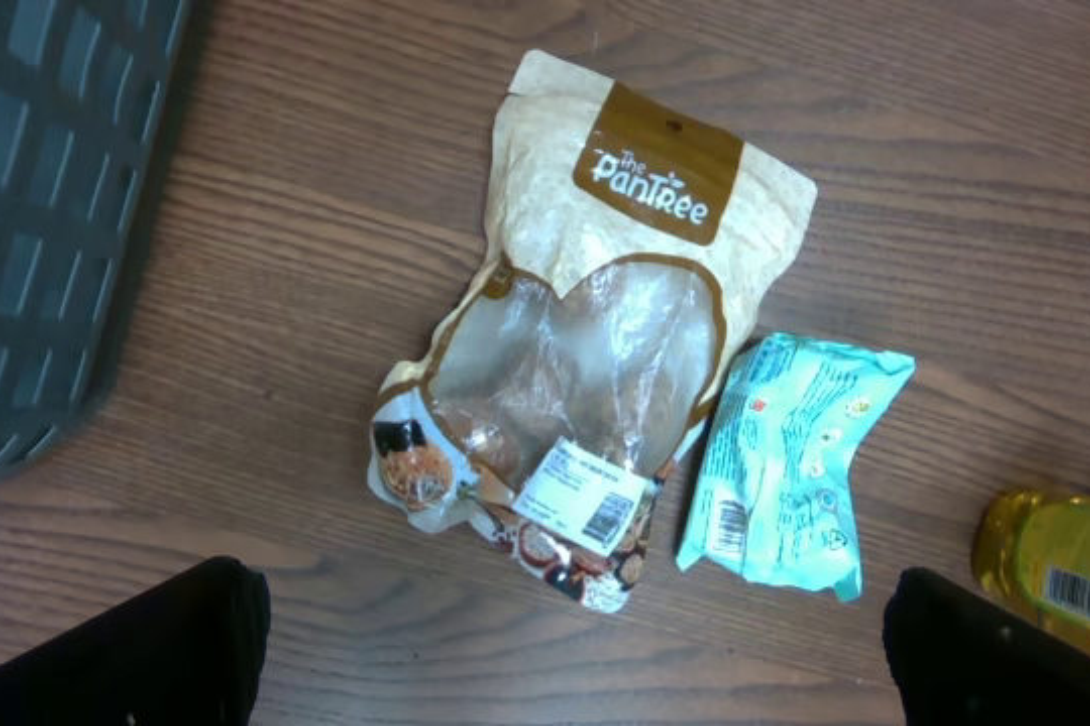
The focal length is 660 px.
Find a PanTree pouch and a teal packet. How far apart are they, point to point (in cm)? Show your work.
PanTree pouch: pixel (535, 424), depth ≈ 27.7 cm
Teal packet: pixel (808, 394), depth ≈ 28.8 cm
Difference in the image plane ≈ 12.0 cm
Depth difference = 28.8 - 27.7 = 1.1 cm
Distance = sqrt(difference in the image plane^2 + depth difference^2) = sqrt(12.0^2 + 1.1^2) = 12.1 cm
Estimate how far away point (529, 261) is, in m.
0.275
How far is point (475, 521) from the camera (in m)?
0.281
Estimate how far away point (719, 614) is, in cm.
31.6
